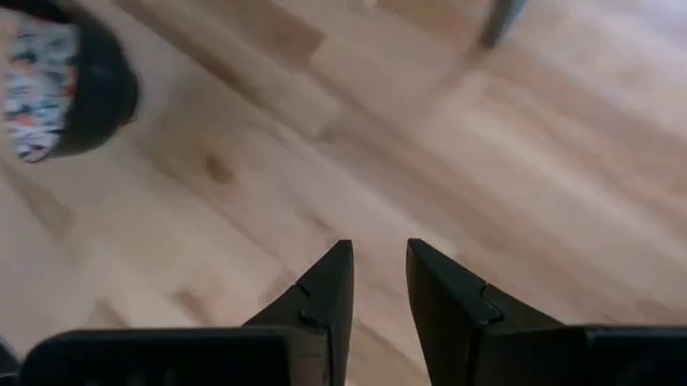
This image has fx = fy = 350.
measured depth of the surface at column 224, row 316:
30cm
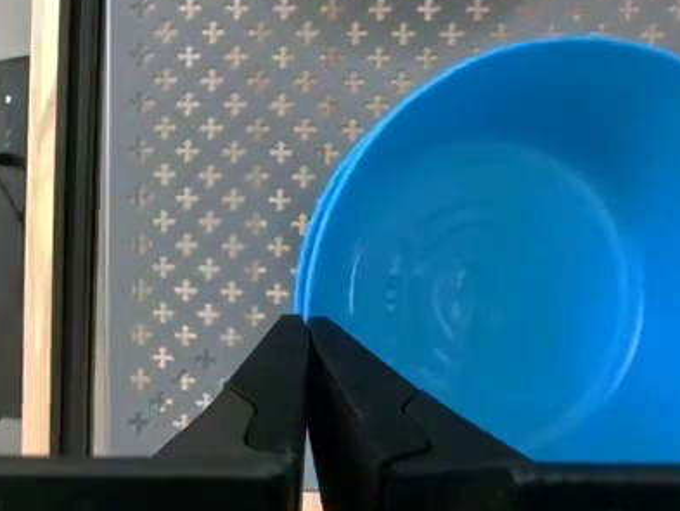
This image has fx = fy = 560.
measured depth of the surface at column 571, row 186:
15cm
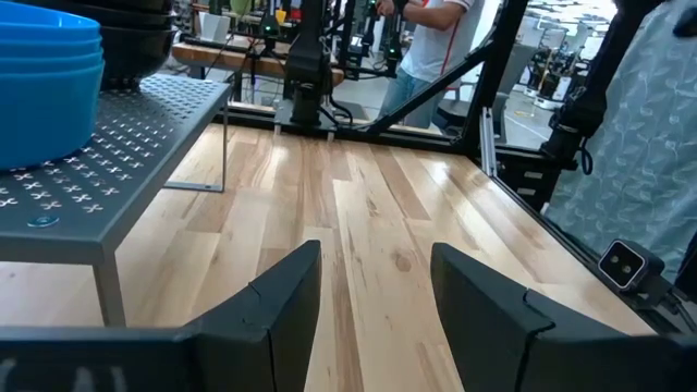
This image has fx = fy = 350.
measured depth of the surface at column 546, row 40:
384cm
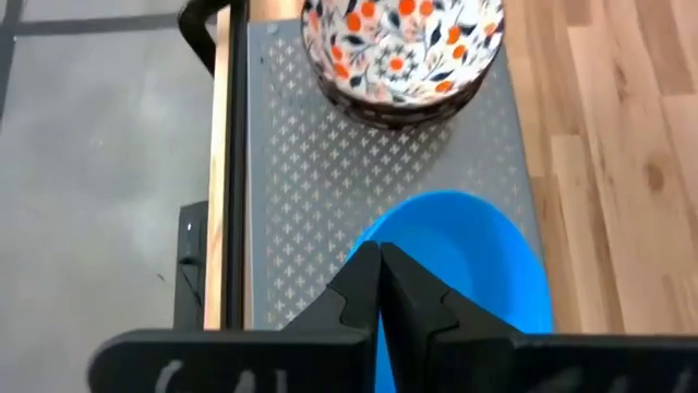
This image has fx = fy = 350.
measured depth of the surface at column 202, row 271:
75cm
